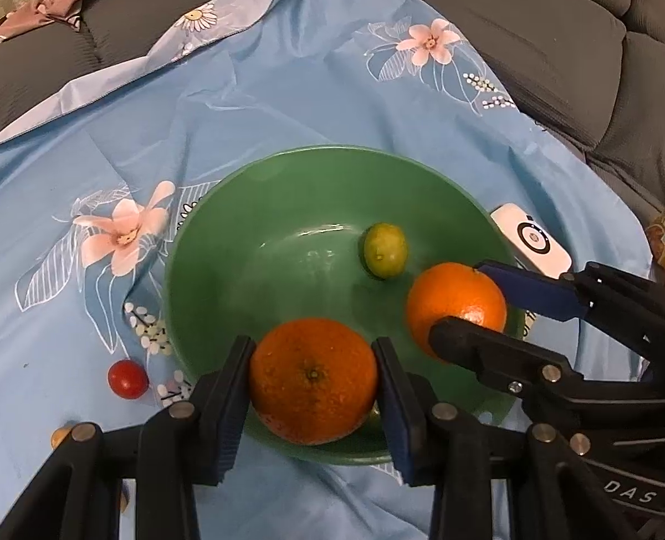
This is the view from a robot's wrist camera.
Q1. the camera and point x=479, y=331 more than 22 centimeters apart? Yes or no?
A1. No

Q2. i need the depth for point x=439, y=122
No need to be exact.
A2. About 43 centimeters from the camera.

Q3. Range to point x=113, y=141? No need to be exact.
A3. Somewhere near 34 centimeters.

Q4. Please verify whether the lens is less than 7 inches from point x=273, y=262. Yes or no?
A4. No

